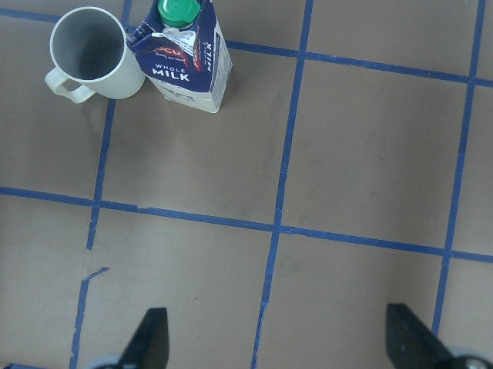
Vertical misalignment, gripper frame, to the cup located at (91, 55): how much and which way? (Unit: m) A rough figure will do. Format: JSON Positive means down. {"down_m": -0.19}
Camera-to-cup located at (91, 55) range? (Unit: m) A rough figure will do. Format: JSON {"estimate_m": 0.46}
What's the sideways correction so the jaws line up with the cup located at (91, 55)? (Unit: m) A rough figure will do. Format: JSON Use signs: + is left. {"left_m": 0.21}
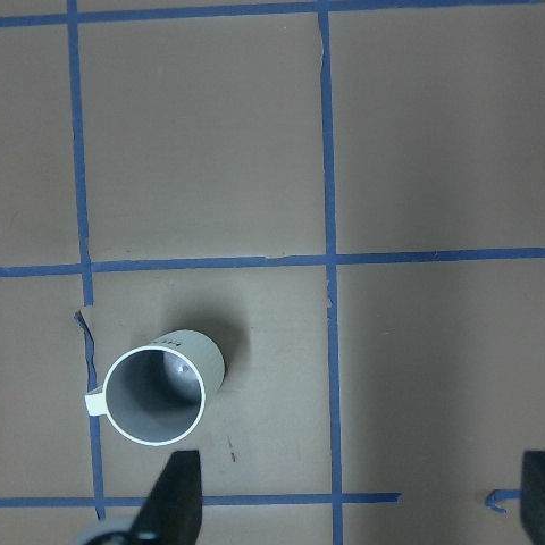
Camera-to-cup located at (156, 391) range? (Unit: m) A rough figure will do. Format: JSON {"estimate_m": 0.51}
What's the sideways correction so the jaws line up with the cup located at (156, 391)? (Unit: m) A rough figure will do. Format: JSON Use signs: + is left. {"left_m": 0.17}
